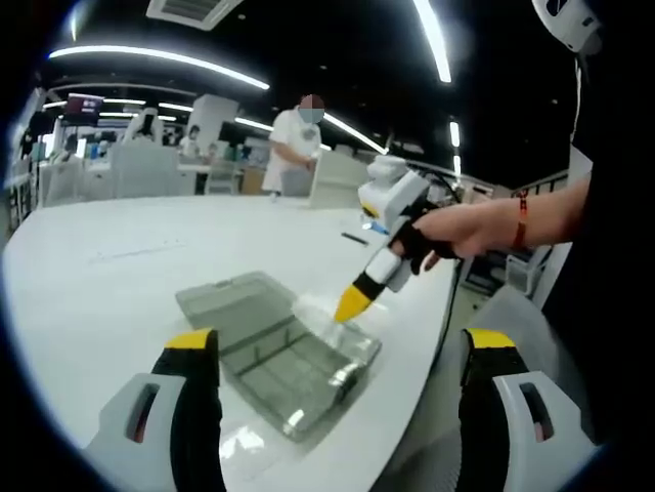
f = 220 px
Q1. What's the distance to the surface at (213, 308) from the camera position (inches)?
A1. around 10.3 in

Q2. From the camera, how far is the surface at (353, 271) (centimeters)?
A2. around 56.6 cm

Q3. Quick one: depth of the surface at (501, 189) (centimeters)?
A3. around 415.9 cm

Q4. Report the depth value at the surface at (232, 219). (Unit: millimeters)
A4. around 741 mm

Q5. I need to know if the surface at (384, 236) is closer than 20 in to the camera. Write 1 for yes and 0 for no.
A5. 0

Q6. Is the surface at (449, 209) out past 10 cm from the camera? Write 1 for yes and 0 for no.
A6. 1

